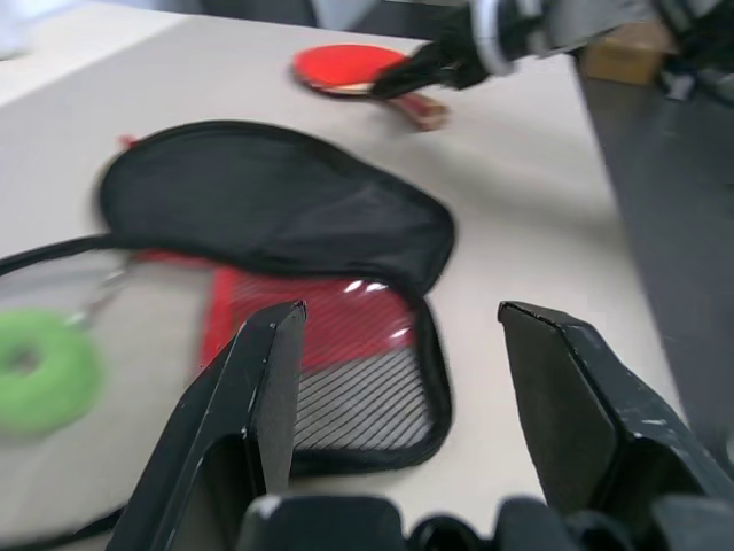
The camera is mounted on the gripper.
> How far away does pixel x=616, y=447 sit from the point where this was shot?
A. 9 cm
B. 6 cm
C. 13 cm
B. 6 cm
> For the log: distance between pixel x=328, y=201 and pixel x=455, y=39?
A. 16 cm
B. 33 cm
A. 16 cm
> Depth to pixel x=39, y=473, please.
A. 32 cm
B. 18 cm
B. 18 cm
